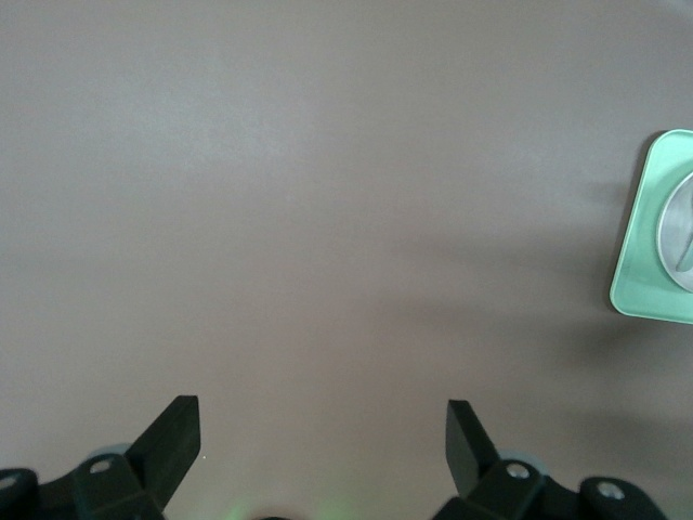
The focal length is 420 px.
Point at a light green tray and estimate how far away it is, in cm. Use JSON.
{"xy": [643, 291], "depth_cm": 61.4}
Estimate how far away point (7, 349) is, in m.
0.621
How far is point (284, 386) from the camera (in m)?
0.637
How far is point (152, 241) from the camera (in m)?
0.594
